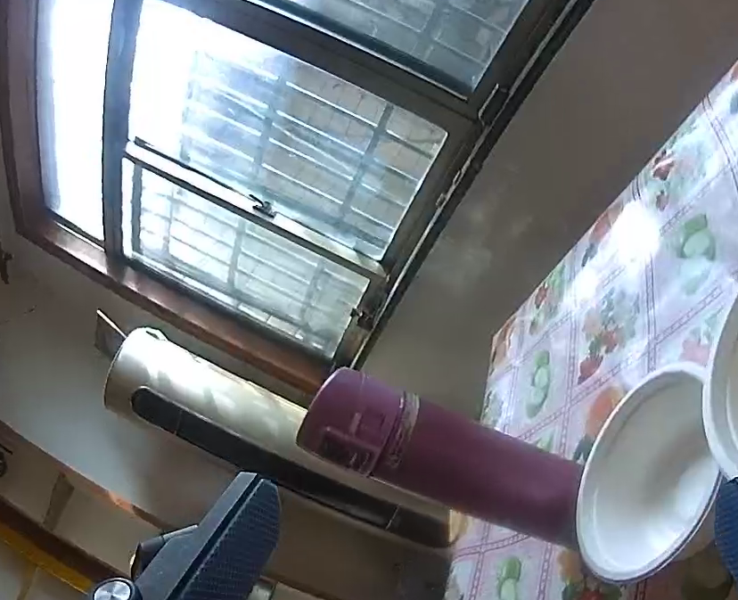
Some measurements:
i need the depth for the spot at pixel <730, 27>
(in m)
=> 0.84
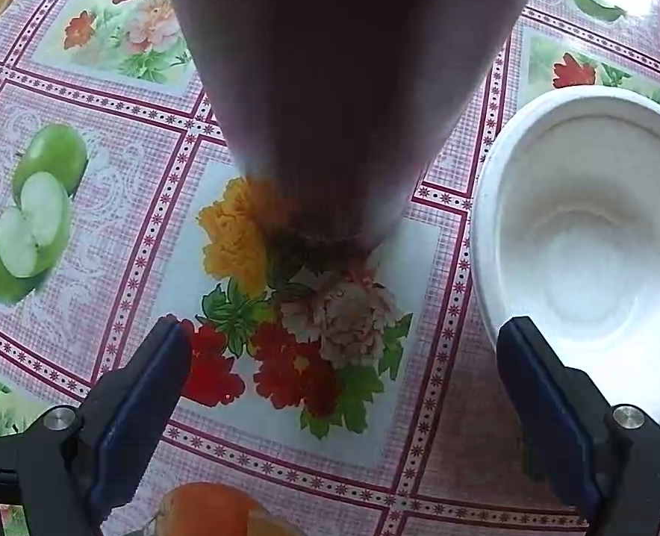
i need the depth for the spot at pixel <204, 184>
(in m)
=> 0.18
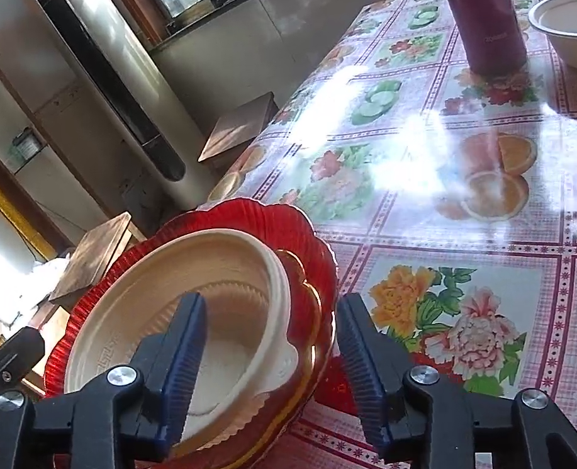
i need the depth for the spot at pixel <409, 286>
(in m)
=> 0.20
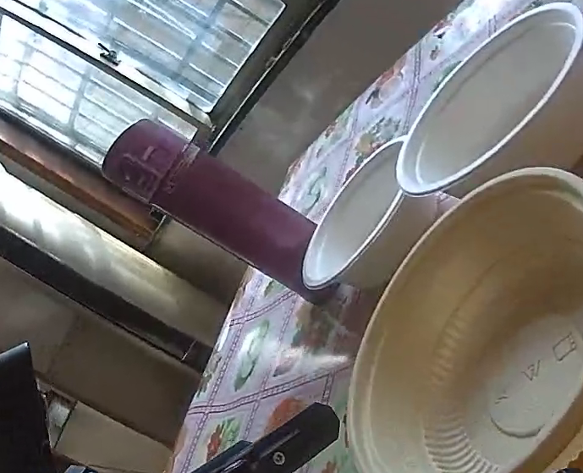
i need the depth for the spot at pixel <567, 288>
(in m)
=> 0.21
